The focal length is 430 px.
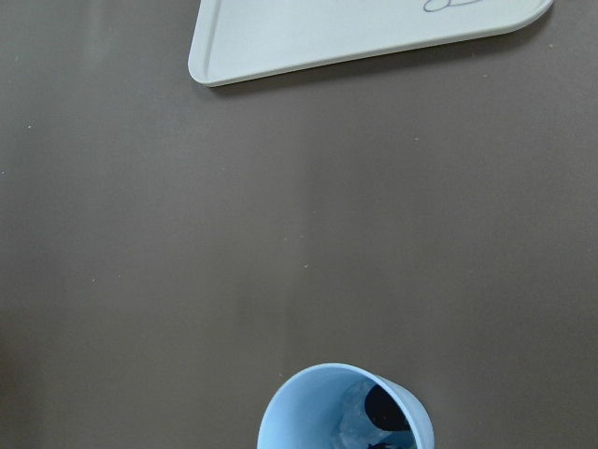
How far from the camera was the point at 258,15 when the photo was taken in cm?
40.4

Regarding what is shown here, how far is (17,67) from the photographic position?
1.928 feet

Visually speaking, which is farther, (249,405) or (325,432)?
(249,405)

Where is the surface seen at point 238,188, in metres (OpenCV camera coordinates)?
(-0.051, -0.029, 0.357)

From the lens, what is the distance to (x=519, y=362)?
9.29 inches

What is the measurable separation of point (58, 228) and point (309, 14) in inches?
12.86

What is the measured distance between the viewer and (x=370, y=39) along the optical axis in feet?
1.112

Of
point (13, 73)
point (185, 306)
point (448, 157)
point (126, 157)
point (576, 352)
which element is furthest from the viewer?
point (13, 73)

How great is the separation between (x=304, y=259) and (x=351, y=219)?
0.045 m

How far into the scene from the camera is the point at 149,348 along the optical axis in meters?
0.350

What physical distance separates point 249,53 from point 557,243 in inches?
11.63

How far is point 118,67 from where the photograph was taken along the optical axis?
0.482 m

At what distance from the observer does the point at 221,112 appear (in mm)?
390

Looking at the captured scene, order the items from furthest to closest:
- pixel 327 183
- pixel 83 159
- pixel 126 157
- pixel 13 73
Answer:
pixel 13 73 > pixel 83 159 > pixel 126 157 > pixel 327 183

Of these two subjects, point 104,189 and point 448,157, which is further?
point 104,189

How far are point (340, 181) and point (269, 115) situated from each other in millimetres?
95

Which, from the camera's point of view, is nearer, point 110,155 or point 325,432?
point 325,432

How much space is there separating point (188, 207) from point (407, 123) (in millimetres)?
195

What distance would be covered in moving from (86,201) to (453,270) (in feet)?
1.183

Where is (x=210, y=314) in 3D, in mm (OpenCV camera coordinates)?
(-69, 71, 333)

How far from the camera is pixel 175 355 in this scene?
1.105 ft

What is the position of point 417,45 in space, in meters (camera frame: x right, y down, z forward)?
(0.085, -0.129, 0.313)

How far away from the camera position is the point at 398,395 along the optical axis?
0.191 m
